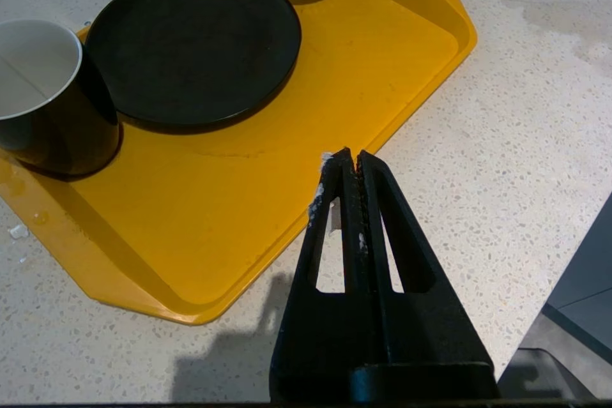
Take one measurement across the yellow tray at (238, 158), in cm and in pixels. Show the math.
Actual size: about 41.2 cm
Opposite edges: (52, 254), (475, 36)
Size in the image = sqrt((475 - 52)^2 + (254 - 36)^2) = 476 px
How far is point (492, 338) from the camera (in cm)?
29.1
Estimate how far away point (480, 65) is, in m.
0.411
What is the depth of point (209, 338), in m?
0.289
